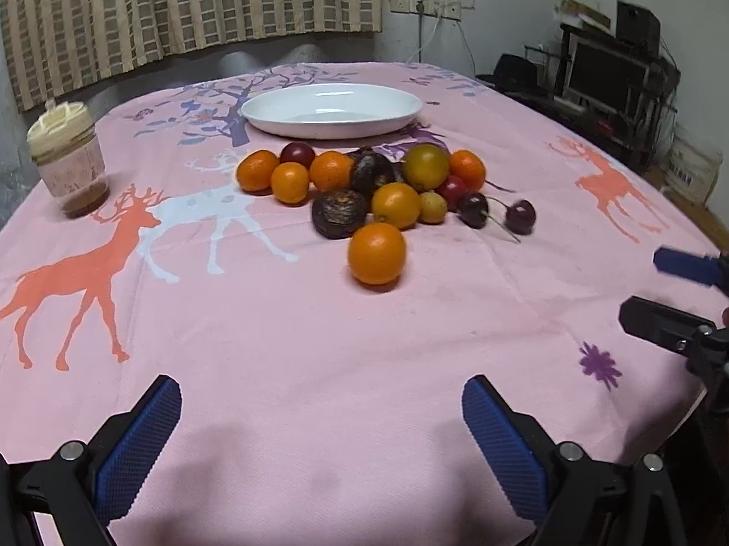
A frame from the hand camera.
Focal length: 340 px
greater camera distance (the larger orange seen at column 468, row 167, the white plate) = the white plate
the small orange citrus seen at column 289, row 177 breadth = 3.3 centimetres
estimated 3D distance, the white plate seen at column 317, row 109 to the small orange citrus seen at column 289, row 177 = 27.8 centimetres
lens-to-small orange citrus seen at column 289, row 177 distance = 27.8 centimetres
